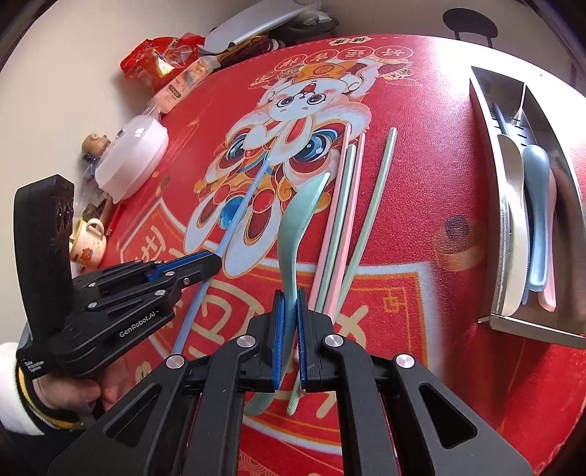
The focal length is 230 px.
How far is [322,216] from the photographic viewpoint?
184 mm

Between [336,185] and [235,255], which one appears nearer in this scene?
[336,185]

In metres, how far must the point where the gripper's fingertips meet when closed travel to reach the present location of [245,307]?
0.064

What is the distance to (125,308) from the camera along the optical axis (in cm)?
9.7

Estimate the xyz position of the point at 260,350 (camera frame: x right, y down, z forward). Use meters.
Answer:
(-0.011, 0.040, 0.078)

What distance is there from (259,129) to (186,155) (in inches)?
6.19

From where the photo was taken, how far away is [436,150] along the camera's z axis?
0.160m

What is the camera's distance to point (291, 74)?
1.093 feet

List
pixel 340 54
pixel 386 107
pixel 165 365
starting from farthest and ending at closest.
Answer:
pixel 340 54
pixel 386 107
pixel 165 365

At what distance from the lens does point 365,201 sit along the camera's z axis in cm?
17.2

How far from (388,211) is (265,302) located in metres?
0.118

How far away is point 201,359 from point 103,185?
47.8 cm

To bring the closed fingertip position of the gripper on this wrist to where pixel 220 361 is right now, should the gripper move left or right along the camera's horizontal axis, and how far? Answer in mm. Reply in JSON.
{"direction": "left", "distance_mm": 24}

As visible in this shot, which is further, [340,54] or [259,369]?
[340,54]

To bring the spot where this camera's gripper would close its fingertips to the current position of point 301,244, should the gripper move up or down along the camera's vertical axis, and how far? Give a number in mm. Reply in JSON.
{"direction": "up", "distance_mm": 36}

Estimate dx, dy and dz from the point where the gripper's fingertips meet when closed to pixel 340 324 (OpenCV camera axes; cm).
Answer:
(3.4, 1.8, 1.3)

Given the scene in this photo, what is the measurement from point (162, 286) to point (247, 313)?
0.074m

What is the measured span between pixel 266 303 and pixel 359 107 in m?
0.236

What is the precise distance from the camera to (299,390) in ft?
0.411

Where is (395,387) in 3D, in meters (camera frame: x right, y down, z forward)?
(0.035, 0.047, 0.057)

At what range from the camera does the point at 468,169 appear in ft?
0.458

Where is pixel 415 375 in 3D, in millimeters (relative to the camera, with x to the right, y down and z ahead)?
(41, 43, 56)

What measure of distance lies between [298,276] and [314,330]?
83 millimetres

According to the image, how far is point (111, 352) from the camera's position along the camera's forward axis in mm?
79

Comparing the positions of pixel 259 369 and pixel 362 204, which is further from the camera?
pixel 362 204

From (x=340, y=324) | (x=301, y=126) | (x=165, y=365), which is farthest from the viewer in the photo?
(x=301, y=126)

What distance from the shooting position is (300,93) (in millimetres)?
285
